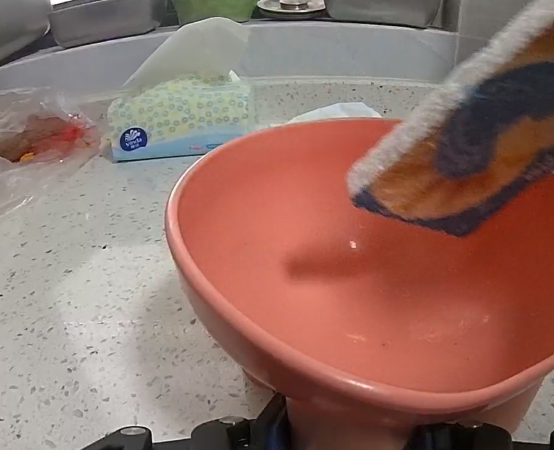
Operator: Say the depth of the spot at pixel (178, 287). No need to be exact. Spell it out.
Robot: nine inches
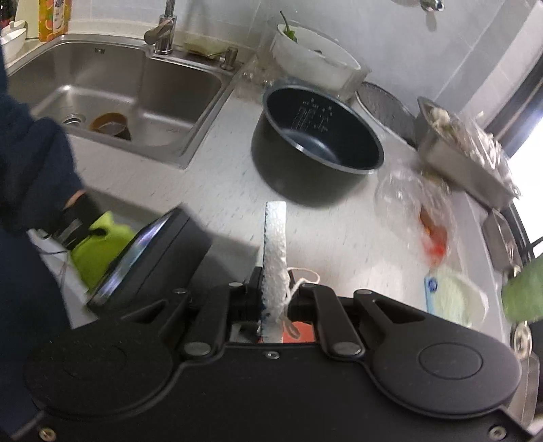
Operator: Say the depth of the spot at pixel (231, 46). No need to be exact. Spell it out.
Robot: twenty-three inches
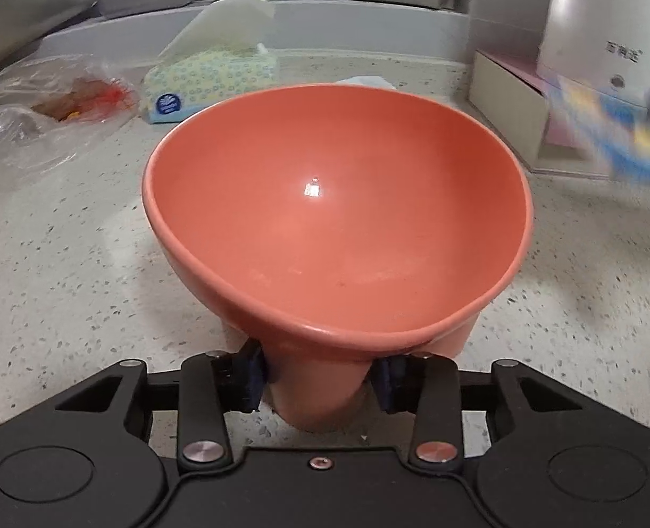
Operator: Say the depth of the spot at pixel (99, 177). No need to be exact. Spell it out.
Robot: eleven inches
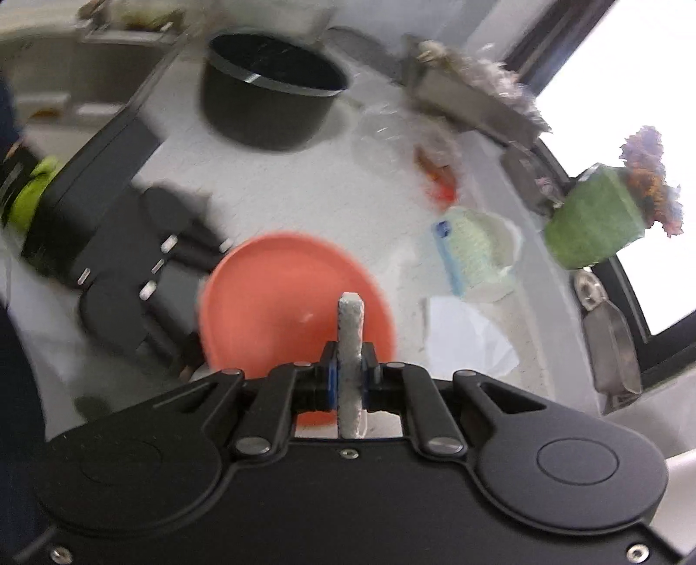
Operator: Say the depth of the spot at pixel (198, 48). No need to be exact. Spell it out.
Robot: seventeen inches
